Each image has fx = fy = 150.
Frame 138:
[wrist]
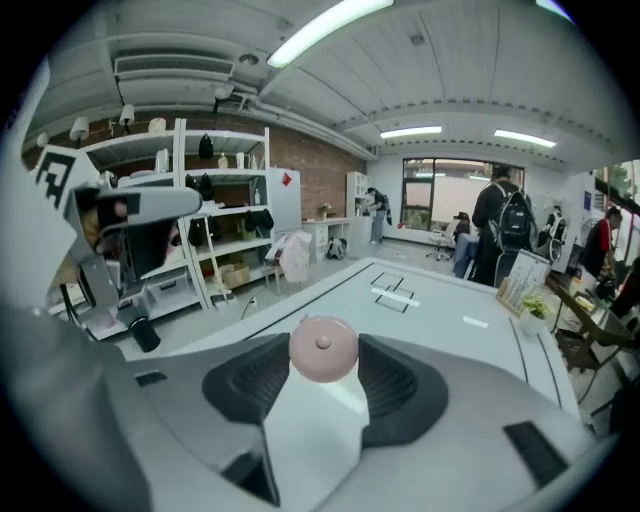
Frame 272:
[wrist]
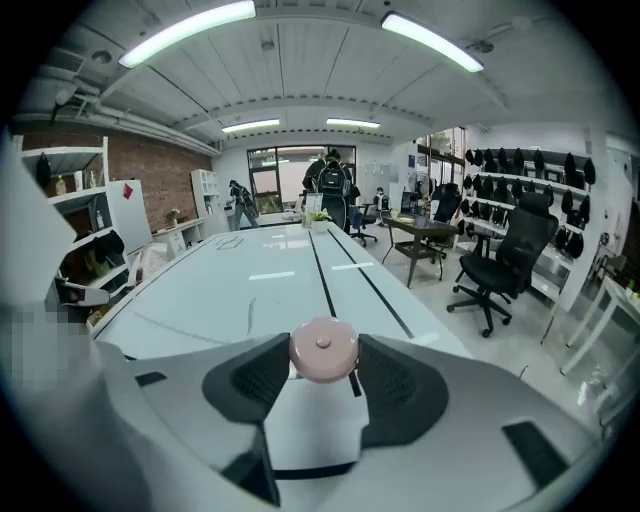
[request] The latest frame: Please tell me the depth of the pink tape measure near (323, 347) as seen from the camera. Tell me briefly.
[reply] 0.09 m.
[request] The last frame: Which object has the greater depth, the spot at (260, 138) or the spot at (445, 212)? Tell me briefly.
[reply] That would be the spot at (260, 138).
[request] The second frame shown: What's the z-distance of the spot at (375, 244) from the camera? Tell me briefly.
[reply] I'd say 2.79 m.
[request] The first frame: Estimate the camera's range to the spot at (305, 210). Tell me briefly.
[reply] Depth: 3.11 m.
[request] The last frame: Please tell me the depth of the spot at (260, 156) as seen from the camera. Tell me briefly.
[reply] Looks like 4.06 m.
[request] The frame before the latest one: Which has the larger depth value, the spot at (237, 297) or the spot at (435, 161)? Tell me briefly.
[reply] The spot at (435, 161) lies farther out.
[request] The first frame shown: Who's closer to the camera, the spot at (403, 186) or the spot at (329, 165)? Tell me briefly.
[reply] I'd say the spot at (329, 165).
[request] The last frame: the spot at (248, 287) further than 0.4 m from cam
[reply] no
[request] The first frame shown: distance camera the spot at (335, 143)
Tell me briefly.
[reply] Depth: 3.07 m.
